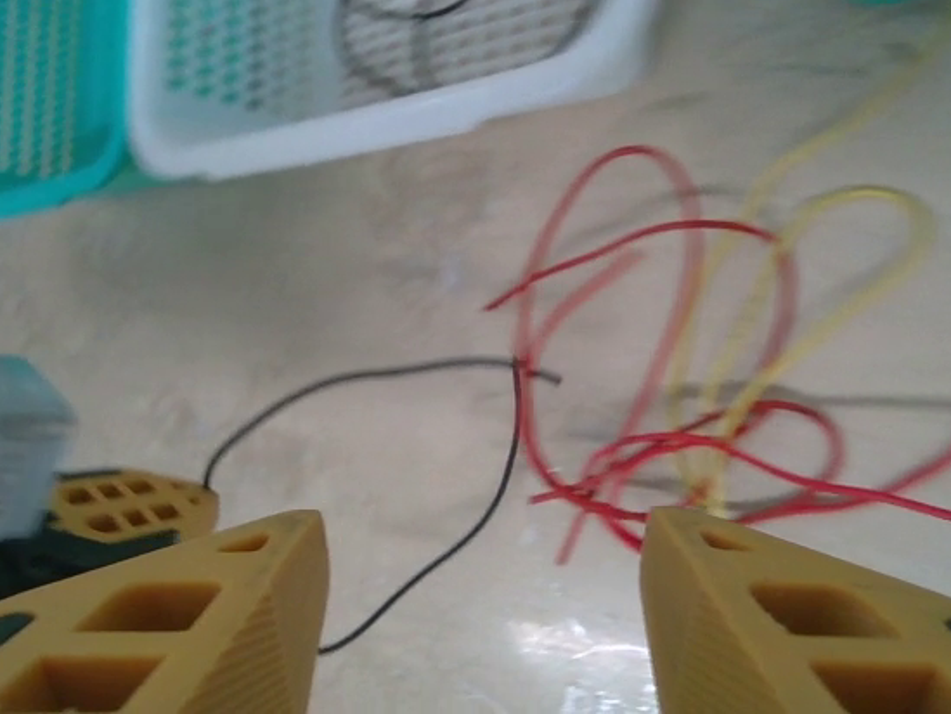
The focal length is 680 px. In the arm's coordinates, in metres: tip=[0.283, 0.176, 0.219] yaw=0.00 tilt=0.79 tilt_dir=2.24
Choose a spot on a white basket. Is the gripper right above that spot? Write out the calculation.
White basket: pixel (245, 89)
Spot straight below the gripper: (766, 434)
Error right in the image ≈ -0.243 m
Error up in the image ≈ 0.177 m
Image right, in the arm's axes = (cos(yaw), sin(yaw)) = (cos(0.00), sin(0.00)) = (1.000, 0.000)
Image up, in the arm's axes = (-sin(yaw), cos(yaw)) = (0.000, 1.000)
Move = error right · image right + error up · image up = -0.243 · (1.000, 0.000) + 0.177 · (0.000, 1.000) = (-0.243, 0.177) m
Goal = tip + move = (0.283, 0.176) + (-0.243, 0.177) = (0.040, 0.353) m
Distance to move = √((-0.243)² + 0.177²) = 0.301 m
Lined up (within 0.02 m)? 0.301 ≥ 0.02, so no
